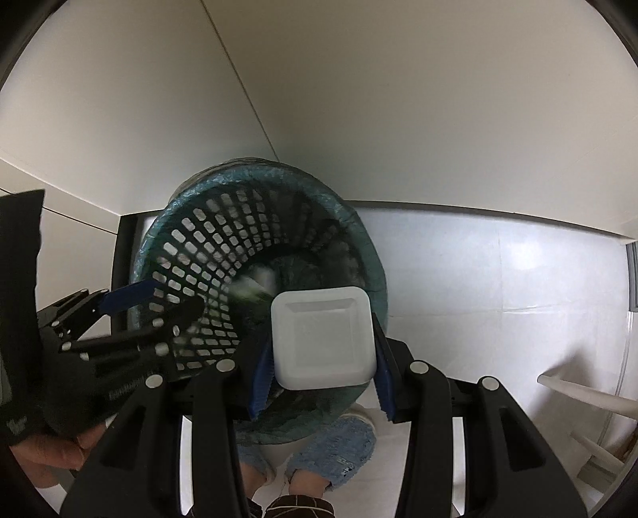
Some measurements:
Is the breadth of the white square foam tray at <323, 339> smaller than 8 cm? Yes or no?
Yes.

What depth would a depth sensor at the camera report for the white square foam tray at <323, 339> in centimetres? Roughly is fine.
9 cm.

